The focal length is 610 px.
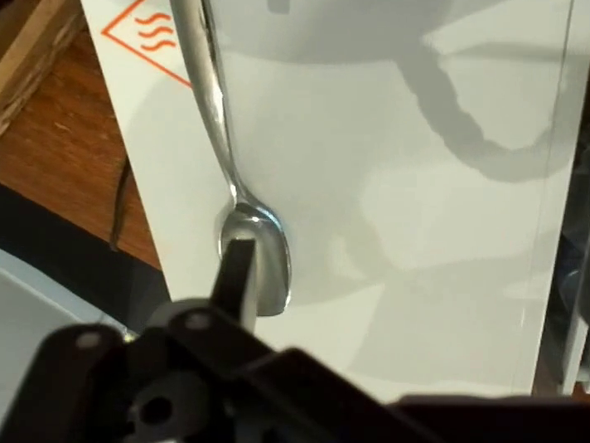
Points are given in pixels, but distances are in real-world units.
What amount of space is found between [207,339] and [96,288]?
2021mm

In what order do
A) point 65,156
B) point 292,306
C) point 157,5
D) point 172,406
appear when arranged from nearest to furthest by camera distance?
point 172,406 → point 157,5 → point 292,306 → point 65,156

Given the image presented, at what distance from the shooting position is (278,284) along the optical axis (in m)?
0.32

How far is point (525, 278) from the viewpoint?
30.6cm

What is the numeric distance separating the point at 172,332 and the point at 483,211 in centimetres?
20.7

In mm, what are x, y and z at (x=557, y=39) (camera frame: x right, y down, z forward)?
(102, -71, 232)

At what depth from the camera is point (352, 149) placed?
0.28m

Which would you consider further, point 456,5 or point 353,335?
point 353,335

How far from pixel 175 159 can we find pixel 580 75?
0.19m

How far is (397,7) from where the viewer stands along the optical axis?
0.24 metres

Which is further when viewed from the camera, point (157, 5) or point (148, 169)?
point (148, 169)

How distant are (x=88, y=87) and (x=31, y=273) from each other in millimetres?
1603

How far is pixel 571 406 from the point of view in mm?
96

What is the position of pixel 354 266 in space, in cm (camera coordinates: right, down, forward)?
(3.1, 2.4, 32.1)

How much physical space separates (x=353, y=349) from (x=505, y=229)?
121mm

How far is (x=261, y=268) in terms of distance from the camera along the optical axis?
0.31 meters

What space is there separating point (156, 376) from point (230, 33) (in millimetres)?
179

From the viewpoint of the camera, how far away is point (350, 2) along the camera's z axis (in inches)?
9.37

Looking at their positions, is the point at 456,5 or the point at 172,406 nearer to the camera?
the point at 172,406

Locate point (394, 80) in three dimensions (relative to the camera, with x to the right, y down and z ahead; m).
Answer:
(0.042, -0.060, 0.254)

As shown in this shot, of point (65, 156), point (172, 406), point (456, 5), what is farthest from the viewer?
point (65, 156)

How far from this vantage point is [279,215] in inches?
12.18

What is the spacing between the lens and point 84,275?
1992mm
